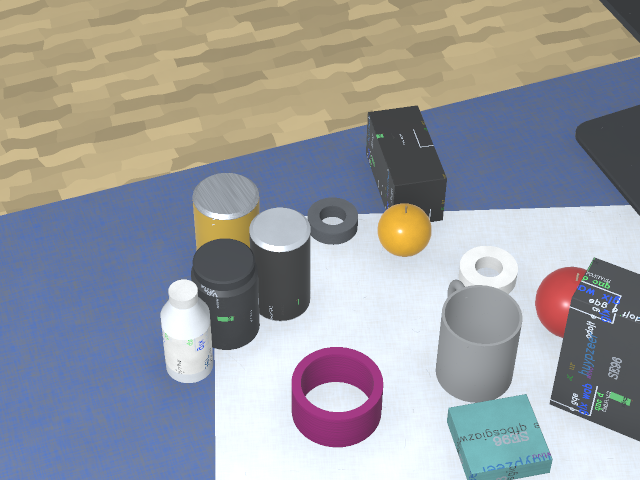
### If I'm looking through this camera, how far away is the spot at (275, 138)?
2.94 m

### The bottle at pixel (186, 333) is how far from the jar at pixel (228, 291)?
0.06 m

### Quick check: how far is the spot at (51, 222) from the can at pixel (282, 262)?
0.34 m

